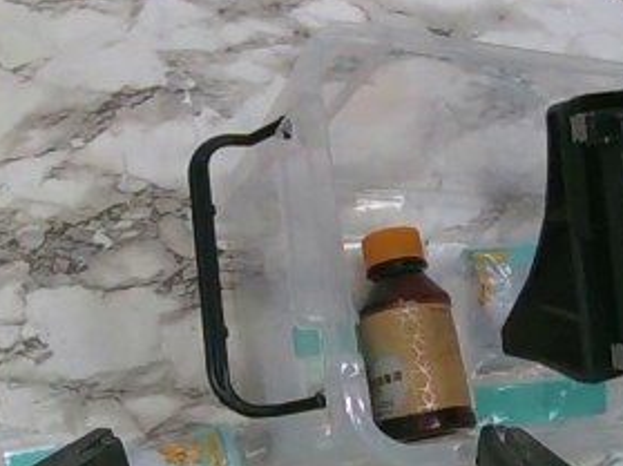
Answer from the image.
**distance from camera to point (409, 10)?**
roughly 514 mm

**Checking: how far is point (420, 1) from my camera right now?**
roughly 520 mm

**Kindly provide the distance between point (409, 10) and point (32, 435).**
roughly 314 mm

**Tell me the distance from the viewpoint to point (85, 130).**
roughly 412 mm

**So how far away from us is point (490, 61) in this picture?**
roughly 355 mm

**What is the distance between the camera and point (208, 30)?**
roughly 457 mm

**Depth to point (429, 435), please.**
roughly 375 mm

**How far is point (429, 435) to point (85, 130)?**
roughly 208 mm

